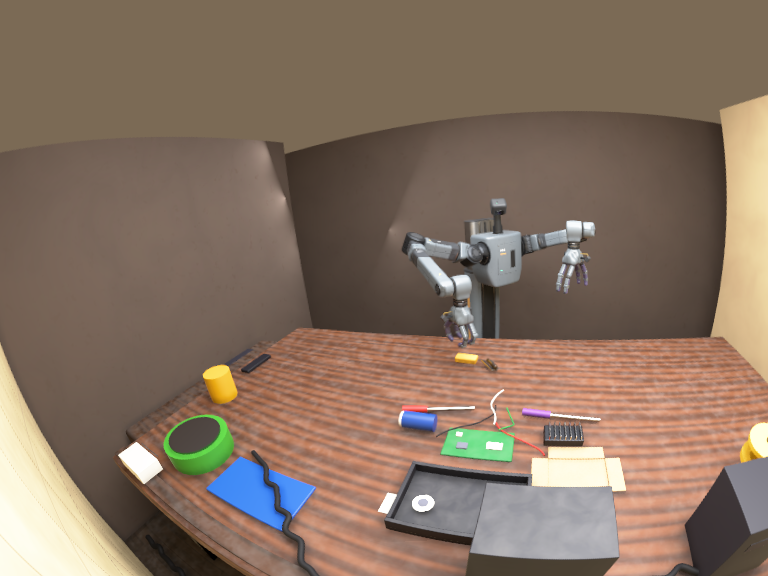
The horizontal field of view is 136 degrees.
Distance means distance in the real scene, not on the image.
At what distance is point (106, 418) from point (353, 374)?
1392 millimetres

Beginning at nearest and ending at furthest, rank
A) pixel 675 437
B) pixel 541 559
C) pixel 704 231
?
pixel 541 559
pixel 675 437
pixel 704 231

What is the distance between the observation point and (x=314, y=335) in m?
1.911

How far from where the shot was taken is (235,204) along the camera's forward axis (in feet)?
6.901

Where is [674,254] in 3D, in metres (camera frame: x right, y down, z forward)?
(2.481, -0.286, 1.962)

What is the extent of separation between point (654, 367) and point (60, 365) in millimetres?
2735

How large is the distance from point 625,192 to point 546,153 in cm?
74.3

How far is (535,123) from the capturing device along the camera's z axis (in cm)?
215.9

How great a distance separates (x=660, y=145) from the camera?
1.764 metres

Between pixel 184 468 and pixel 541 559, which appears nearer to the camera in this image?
pixel 541 559

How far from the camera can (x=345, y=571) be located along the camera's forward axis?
1.742 ft

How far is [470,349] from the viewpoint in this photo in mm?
1513

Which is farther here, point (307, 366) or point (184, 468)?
point (307, 366)

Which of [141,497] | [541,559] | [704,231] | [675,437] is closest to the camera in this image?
[541,559]

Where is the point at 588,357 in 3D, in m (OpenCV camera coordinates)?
(0.927, 0.315, 1.240)

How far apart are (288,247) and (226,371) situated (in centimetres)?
158.0

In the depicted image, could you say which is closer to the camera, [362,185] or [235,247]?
[235,247]

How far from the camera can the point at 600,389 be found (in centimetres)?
101.1

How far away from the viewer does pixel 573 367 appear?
1196mm

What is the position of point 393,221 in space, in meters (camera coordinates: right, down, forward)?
(0.086, -0.603, 2.887)

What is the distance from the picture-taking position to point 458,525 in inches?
24.36

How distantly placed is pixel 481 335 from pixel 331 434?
4.419 ft

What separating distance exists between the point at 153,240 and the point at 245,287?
81.9 centimetres
